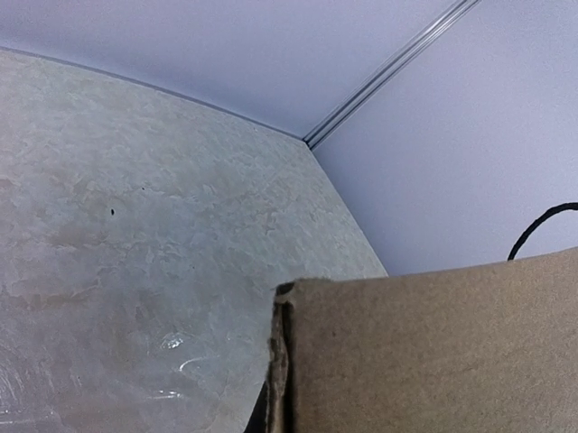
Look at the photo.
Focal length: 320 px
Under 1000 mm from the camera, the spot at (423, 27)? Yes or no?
yes
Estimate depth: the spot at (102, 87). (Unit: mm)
353 mm
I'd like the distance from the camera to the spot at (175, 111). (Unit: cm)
44.8 cm
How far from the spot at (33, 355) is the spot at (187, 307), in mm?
143 mm
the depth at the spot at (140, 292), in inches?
9.5 in
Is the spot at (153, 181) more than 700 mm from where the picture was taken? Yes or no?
no
